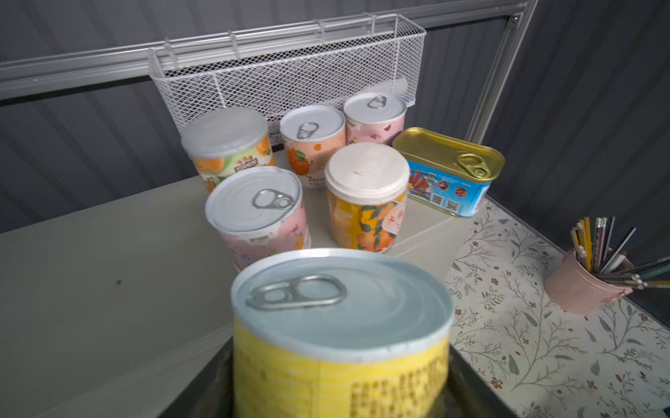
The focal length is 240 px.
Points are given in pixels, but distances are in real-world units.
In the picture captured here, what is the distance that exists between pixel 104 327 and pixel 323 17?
475 millimetres

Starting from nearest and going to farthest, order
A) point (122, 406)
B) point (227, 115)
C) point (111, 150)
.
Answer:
point (122, 406) → point (227, 115) → point (111, 150)

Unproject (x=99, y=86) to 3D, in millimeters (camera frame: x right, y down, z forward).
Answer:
(-331, -162, 333)

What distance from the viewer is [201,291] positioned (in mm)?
203

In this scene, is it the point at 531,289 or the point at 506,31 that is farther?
the point at 506,31

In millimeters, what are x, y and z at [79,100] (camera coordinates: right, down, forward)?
(-359, -142, 332)

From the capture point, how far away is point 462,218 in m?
0.259

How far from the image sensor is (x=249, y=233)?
0.165 meters

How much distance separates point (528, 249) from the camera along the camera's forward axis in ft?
2.045

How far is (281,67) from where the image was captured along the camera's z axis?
30.0 cm

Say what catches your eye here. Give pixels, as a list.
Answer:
- yellow can (339, 326)

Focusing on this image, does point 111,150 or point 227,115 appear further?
point 111,150

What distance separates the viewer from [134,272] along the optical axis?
8.64 inches

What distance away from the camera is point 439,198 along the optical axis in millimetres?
243

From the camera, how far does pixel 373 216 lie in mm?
182

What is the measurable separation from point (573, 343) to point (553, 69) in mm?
564

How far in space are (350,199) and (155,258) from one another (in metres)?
0.199

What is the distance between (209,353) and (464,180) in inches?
10.10
